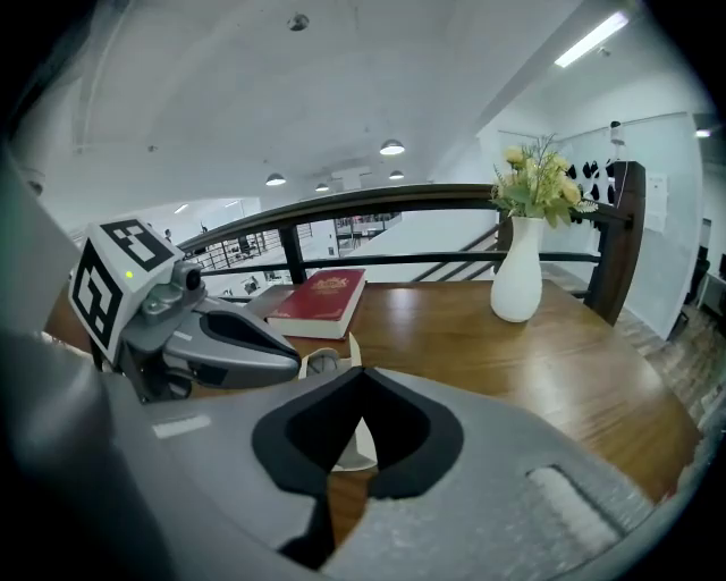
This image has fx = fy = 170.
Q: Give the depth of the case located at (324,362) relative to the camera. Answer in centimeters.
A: Around 24.2 cm
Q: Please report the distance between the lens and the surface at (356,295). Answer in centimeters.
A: Around 41.2 cm
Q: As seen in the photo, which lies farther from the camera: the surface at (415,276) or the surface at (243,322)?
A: The surface at (415,276)
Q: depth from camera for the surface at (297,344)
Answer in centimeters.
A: Around 30.7 cm
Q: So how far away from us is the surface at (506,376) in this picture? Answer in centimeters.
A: Around 18.2 cm
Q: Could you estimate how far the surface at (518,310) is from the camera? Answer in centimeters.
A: Around 25.9 cm
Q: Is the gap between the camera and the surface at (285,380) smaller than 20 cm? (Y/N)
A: Y
